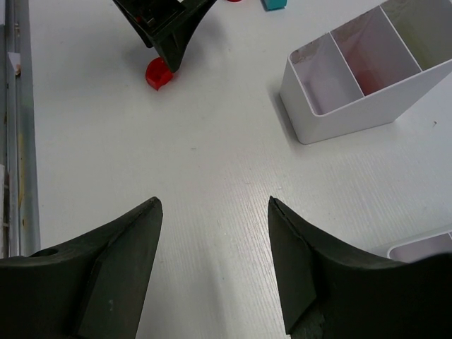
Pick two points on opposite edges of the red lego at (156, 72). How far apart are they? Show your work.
Physical size ≈ 3.6 cm
Edge pixels: (149, 63), (165, 84)
Size in pixels = √((165 − 149)² + (84 − 63)²) = 26 px
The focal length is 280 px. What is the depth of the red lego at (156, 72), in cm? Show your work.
Distance from the camera = focal length × physical size ÷ size in pixels = 280 × 3.6 ÷ 26 = 38.8 cm
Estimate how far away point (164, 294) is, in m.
0.303
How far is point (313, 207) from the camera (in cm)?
33.5
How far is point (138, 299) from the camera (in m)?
0.112
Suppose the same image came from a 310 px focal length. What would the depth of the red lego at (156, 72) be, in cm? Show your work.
Distance from the camera = focal length × physical size ÷ size in pixels = 310 × 3.6 ÷ 26 = 42.9 cm
